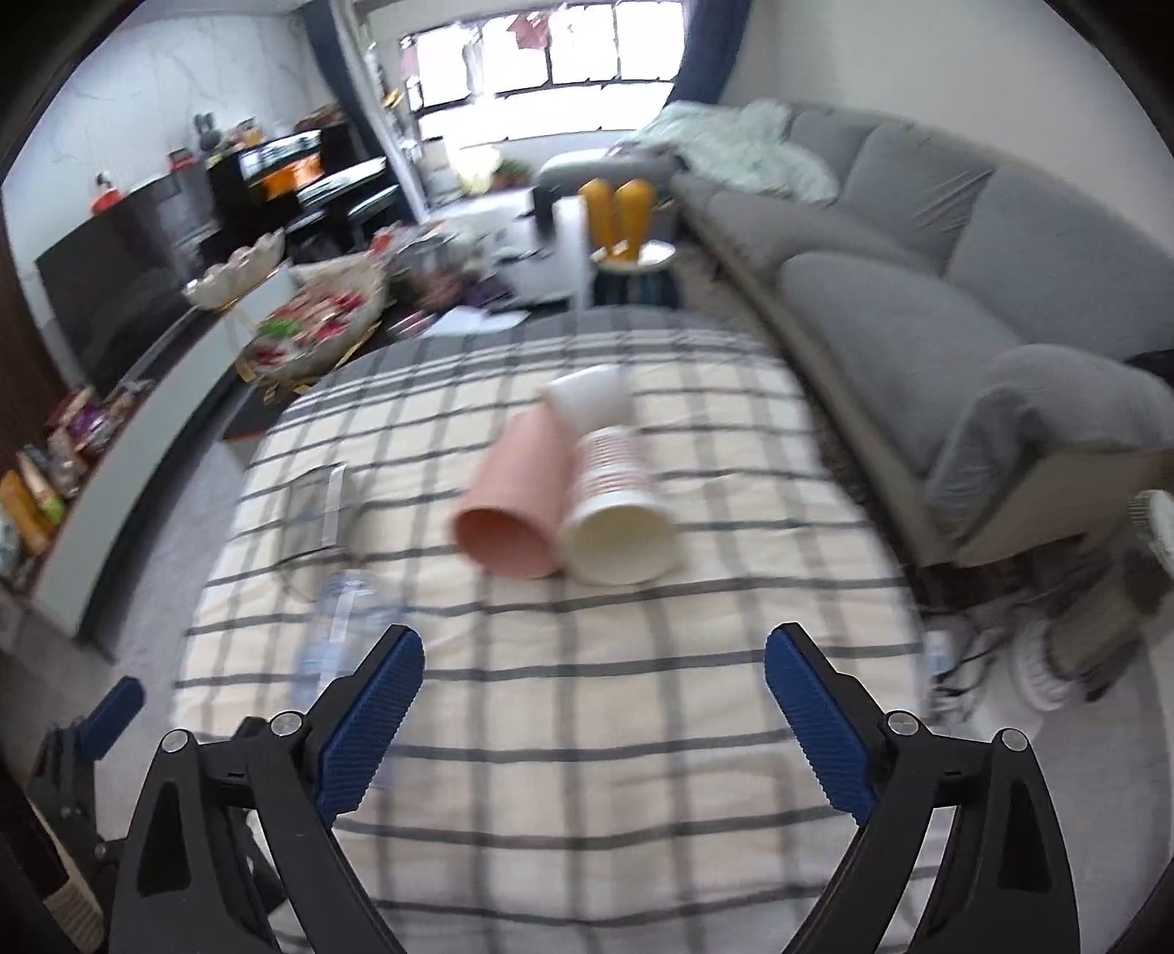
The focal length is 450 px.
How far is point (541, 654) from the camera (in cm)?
26.4
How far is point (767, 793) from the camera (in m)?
0.198
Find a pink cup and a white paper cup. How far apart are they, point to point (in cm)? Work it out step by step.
Pink cup: at (536, 481), depth ~ 27.1 cm
White paper cup: at (617, 528), depth ~ 26.1 cm
Difference across the image ~ 5.6 cm
Depth difference = 27.1 - 26.1 = 1.0 cm
Total distance = sqrt(difference across the image**2 + depth difference**2) = sqrt(5.6**2 + 1.0**2) = 5.7 cm
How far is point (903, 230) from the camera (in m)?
1.040
